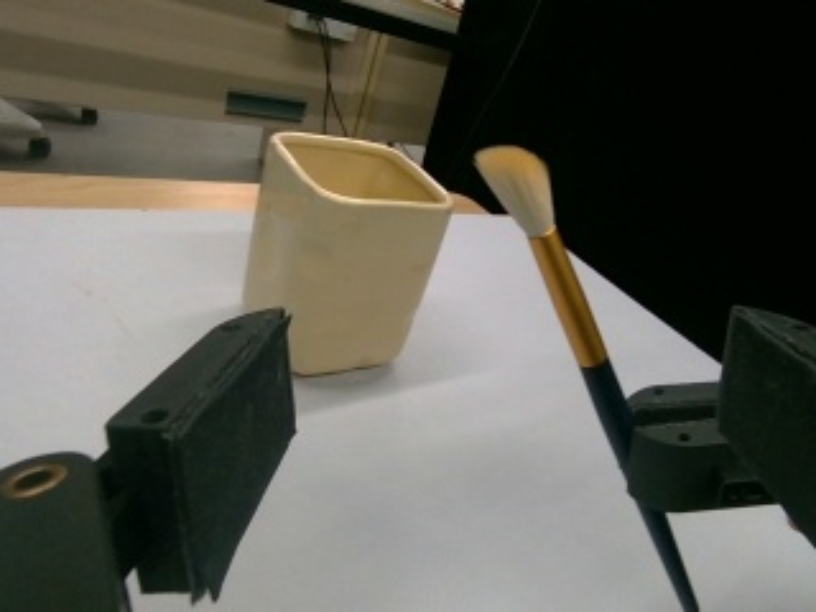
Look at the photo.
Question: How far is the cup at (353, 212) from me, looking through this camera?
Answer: The camera is 243 mm from the cup at (353, 212).

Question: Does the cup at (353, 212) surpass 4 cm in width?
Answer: yes

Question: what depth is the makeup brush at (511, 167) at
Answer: Roughly 110 mm from the viewpoint.

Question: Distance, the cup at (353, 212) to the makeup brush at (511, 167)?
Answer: They're about 144 mm apart.

